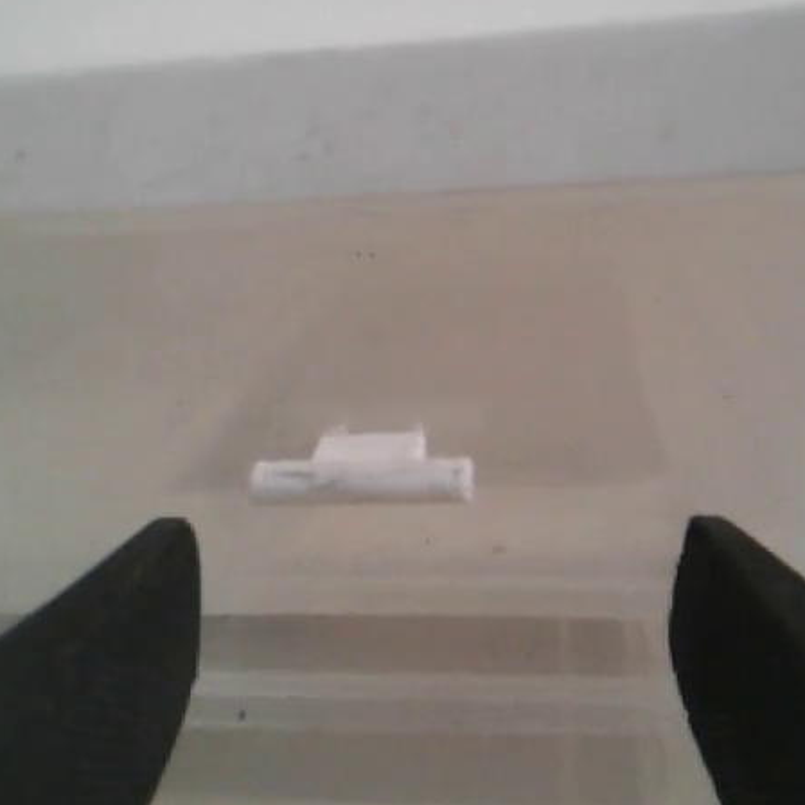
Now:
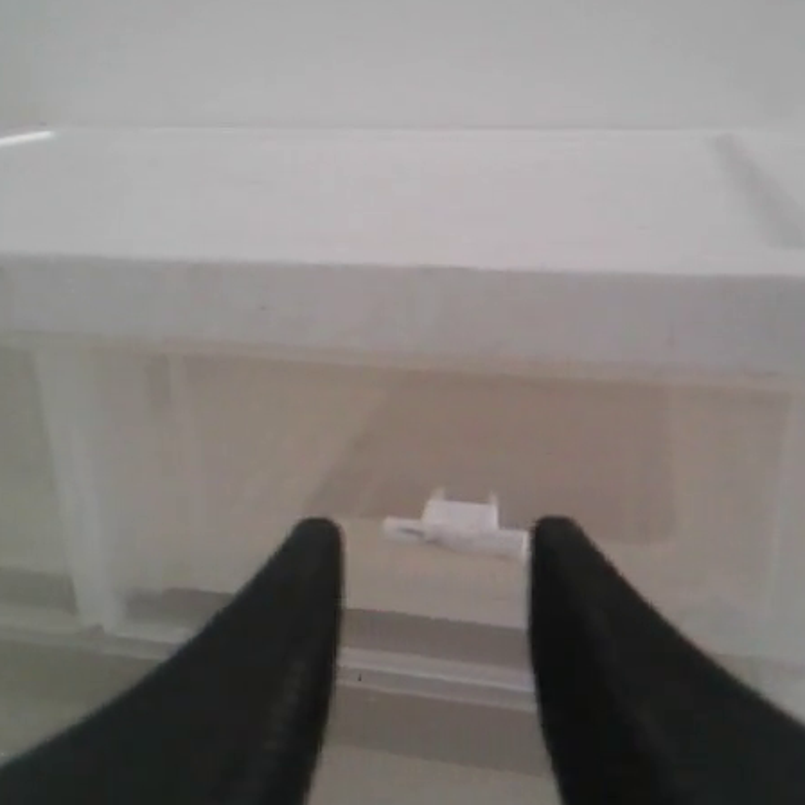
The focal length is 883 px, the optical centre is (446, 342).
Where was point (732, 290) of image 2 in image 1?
[765, 28]
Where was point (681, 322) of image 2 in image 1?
[687, 94]
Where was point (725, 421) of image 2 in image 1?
[752, 269]
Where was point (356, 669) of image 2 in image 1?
[235, 699]
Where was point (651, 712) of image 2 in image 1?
on the gripper
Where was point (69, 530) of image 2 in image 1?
out of view
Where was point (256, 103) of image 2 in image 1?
[113, 29]
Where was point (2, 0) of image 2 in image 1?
out of view
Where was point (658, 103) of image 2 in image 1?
out of view
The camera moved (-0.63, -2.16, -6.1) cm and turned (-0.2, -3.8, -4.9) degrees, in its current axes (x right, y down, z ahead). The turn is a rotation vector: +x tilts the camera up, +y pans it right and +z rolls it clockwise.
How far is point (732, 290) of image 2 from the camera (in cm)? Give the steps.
Same point in image 1: (765, 28)
Lens distortion: small
Corrected for the turn = (765, 28) rotated by (0.2, 3.8, 4.9) degrees = (860, 48)
Parallax in y = 48 - 290 = -242 px
Pixels from centre = 48 - 342 = -294 px
Depth = (focal length * move down - pixels from centre * move ahead) / parallax = (883 * (-2.16) - (-294) * (-6.1)) / (-242) = (-1907.28 - 1793.4) / (-242) = -3700.68 / (-242) = 15.3 cm
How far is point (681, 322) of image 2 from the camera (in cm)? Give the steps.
Same point in image 1: (687, 94)
Lens distortion: small
Corrected for the turn = (687, 94) rotated by (0.2, 3.8, 4.9) degrees = (772, 110)
Parallax in y = 110 - 322 = -212 px
Pixels from centre = 110 - 342 = -232 px
Depth = (focal length * move down - pixels from centre * move ahead) / parallax = (883 * (-2.16) - (-232) * (-6.1)) / (-212) = (-1907.28 - 1415.2) / (-212) = -3322.48 / (-212) = 15.7 cm
